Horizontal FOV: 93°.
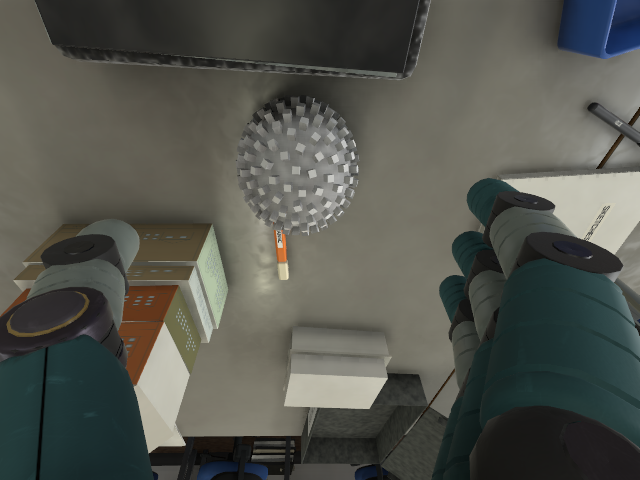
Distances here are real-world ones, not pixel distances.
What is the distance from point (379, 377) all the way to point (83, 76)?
57.3cm

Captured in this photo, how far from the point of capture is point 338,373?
522 millimetres

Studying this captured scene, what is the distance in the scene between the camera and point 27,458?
0.232 feet

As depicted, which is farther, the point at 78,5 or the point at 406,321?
the point at 406,321

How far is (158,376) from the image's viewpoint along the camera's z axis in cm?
29.7

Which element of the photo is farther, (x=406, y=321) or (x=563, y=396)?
(x=406, y=321)

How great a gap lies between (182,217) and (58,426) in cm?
36.6

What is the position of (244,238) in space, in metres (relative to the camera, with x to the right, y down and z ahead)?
(-0.109, -0.002, 0.440)

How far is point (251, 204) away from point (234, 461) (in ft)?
7.43

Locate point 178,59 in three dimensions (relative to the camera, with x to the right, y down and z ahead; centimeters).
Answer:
(-11.6, -14.8, 24.9)

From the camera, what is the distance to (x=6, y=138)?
0.34 m

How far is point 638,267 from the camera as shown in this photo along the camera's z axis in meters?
0.51

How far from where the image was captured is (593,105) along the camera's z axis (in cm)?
33.4

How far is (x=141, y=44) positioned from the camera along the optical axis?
8.34 inches

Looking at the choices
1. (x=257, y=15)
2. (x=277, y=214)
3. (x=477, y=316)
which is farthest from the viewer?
(x=277, y=214)

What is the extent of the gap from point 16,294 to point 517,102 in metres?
0.77

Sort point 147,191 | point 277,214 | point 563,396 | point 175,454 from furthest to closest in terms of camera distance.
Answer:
point 175,454, point 147,191, point 277,214, point 563,396

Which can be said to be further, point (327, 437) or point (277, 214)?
point (327, 437)

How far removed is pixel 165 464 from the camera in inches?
111.47

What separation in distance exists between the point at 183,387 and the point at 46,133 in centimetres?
32.6

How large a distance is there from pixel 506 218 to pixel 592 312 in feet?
0.24

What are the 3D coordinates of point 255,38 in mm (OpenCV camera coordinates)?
(-45, -141, 212)

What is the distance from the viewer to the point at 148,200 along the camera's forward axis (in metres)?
0.40
